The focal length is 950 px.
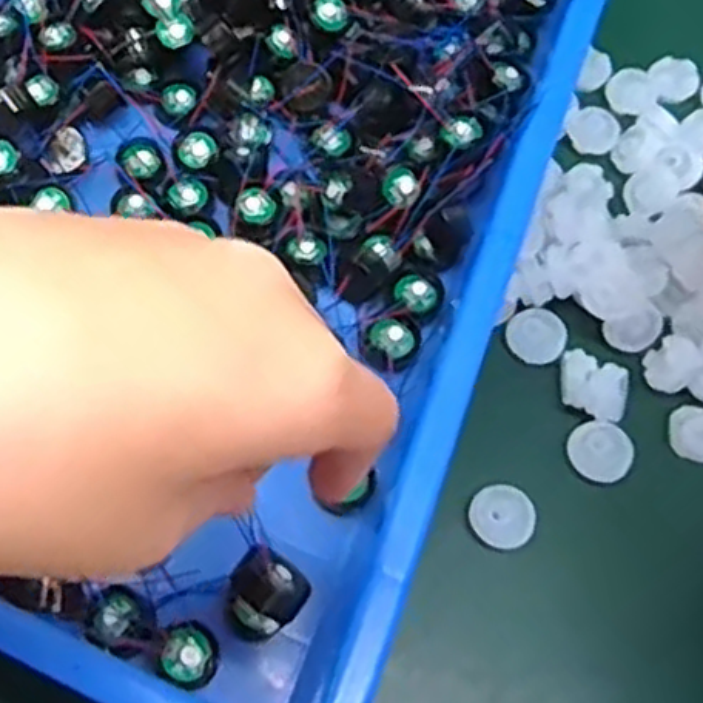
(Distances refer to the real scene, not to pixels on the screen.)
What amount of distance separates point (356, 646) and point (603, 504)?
13.0 centimetres

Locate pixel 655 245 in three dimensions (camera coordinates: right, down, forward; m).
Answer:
(0.113, -0.042, 0.386)

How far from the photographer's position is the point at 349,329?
0.361 m

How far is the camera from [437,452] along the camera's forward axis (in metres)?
0.293

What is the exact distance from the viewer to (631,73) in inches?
17.15

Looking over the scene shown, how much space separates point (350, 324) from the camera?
361 mm

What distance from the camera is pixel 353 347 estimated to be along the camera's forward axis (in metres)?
0.359

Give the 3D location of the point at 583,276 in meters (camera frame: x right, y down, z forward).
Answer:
(0.084, -0.029, 0.372)

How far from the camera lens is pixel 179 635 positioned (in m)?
0.304

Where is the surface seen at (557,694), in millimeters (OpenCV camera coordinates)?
(65, 112, 337)

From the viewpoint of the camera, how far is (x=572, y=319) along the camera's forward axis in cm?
38.4

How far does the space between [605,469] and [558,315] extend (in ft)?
0.204

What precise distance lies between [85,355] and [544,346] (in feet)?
0.856

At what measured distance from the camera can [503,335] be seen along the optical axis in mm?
380

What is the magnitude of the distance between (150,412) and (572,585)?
24.1cm

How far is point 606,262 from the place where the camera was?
369 millimetres
